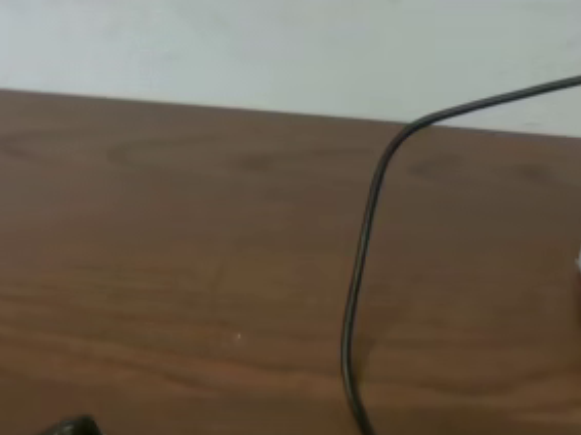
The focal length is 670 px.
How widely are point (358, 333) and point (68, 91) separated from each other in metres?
0.421

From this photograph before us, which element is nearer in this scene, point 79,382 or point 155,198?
point 79,382

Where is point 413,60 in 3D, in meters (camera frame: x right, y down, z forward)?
(0.110, -0.140, 0.587)

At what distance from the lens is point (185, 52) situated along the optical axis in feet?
2.050

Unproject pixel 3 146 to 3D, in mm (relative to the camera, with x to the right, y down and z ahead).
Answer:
(-219, -55, 578)

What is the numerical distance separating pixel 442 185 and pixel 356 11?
177 millimetres

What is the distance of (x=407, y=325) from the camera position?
368 millimetres

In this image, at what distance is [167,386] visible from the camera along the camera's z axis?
340mm

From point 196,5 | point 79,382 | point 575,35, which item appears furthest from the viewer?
point 196,5

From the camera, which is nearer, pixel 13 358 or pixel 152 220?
pixel 13 358

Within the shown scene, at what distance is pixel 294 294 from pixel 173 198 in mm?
146

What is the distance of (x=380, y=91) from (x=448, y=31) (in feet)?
0.269

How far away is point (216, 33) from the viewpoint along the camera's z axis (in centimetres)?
61.0

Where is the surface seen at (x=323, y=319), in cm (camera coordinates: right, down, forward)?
(2.0, 5.7, 37.7)

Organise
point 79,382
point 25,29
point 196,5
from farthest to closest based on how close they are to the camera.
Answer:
point 25,29, point 196,5, point 79,382

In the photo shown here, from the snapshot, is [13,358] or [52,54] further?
[52,54]

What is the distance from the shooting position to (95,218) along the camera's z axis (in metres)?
0.480

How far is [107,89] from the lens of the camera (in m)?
0.658

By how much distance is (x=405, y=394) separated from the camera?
1.063 feet

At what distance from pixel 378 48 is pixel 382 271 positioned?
0.833 feet

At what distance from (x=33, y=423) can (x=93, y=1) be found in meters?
0.405

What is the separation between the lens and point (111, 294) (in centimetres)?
40.6

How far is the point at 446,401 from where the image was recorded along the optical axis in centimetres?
31.8
